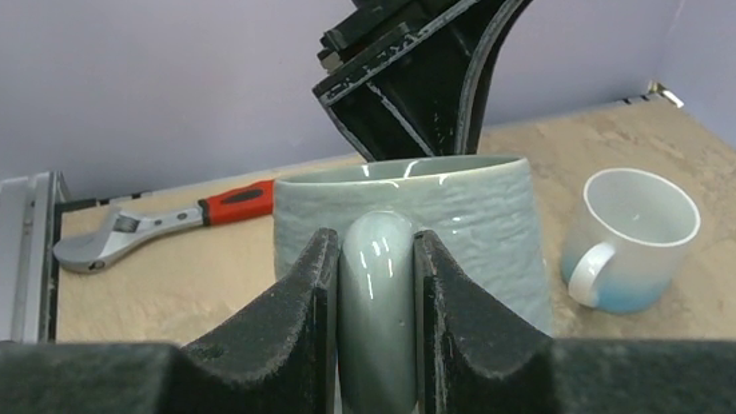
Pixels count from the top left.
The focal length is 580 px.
<question>Suppose the white mug @ (x=641, y=254) and the grey mug @ (x=461, y=196) were shifted, keeping their distances from the camera, so it looked straight through both. Which would be at the back, the grey mug @ (x=461, y=196) or the white mug @ (x=641, y=254)?</question>
<answer>the white mug</answer>
<question>Turned a quarter turn clockwise, would the red handle sit above the grey mug @ (x=461, y=196) in the picture?</question>
<answer>yes</answer>
<question>If you widened the canvas to add room next to the red handle on the side away from the white mug @ (x=641, y=254), which edge would you extend, right or left?</question>
<answer>left</answer>
<question>Would the red handle need a longer hook than the grey mug @ (x=461, y=196) to pull it in to the camera?</question>
<answer>yes</answer>
<question>If a robot told to pick up whichever of the white mug @ (x=641, y=254) or the grey mug @ (x=461, y=196) is on the right grabbed the wrong one, which did it grab?</question>
<answer>the grey mug</answer>
